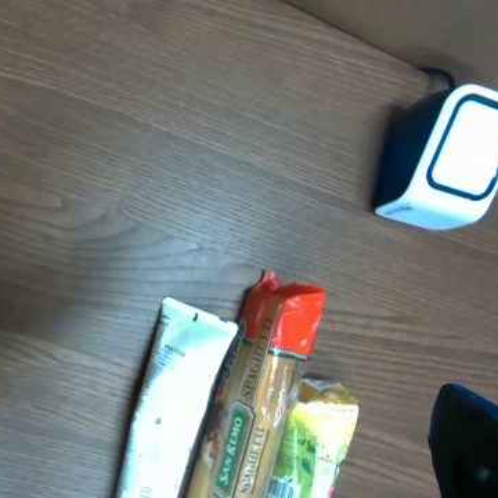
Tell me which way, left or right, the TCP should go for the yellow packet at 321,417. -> right
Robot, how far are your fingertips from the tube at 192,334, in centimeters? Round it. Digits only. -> 29
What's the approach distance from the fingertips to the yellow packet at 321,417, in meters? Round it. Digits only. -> 0.23
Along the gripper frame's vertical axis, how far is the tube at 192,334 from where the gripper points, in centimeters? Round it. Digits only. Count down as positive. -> 16
